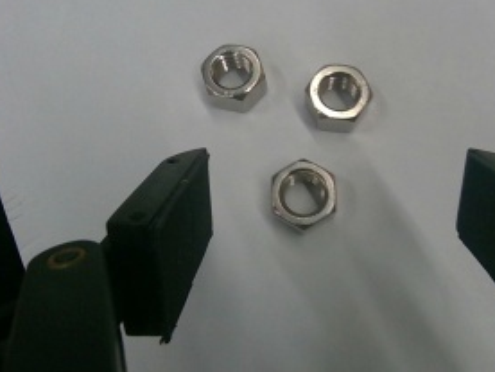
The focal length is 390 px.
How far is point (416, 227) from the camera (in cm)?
13.1
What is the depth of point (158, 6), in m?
0.157
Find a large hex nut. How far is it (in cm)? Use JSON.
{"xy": [338, 79], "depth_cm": 13.8}
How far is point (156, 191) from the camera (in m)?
0.076
